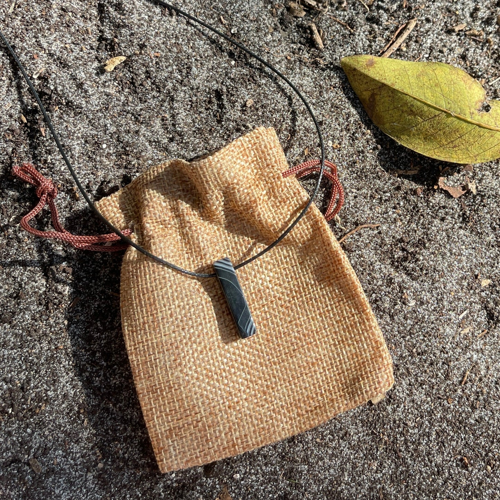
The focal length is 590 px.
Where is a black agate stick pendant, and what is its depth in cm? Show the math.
Position in the image: (234, 297)
Opposite edges: (220, 259), (249, 336)
Span in the image = sqrt((249 - 220)**2 + (336 - 259)**2) = 82 px
True span ~ 3.1 cm
Distance from the camera = focal length * true span / span in the image = 590 * 3.1 / 82 = 22.3 cm
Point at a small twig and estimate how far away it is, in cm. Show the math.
Position in the image: (358, 229)
Opposite edges: (338, 240), (379, 224)
Span in the image = sqrt((379 - 338)**2 + (240 - 224)**2) = 44 px
True span ~ 1.9 cm
Distance from the camera = focal length * true span / span in the image = 590 * 1.9 / 44 = 25.5 cm
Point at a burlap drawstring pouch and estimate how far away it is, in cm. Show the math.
Position in the image: (281, 297)
Opposite edges: (201, 160), (273, 440)
Span in the image = sqrt((273 - 201)**2 + (440 - 160)**2) = 289 px
True span ~ 11.1 cm
Distance from the camera = focal length * true span / span in the image = 590 * 11.1 / 289 = 22.7 cm
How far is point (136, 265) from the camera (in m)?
0.23
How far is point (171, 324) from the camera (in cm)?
22.1
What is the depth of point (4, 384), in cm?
22.8
